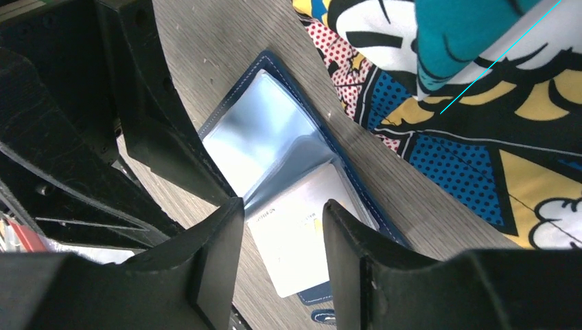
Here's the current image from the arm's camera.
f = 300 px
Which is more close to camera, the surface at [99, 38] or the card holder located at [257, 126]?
The surface at [99, 38].
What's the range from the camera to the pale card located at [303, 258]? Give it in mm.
190 millimetres.
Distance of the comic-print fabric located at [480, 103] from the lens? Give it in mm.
125 millimetres.
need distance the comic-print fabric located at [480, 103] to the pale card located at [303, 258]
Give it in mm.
129 millimetres.
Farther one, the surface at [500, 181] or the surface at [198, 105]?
The surface at [198, 105].
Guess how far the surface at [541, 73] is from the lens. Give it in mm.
113 millimetres.
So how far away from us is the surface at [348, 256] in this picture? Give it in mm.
82 millimetres.
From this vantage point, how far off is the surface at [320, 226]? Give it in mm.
178 millimetres.
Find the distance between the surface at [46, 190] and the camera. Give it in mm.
128 millimetres.
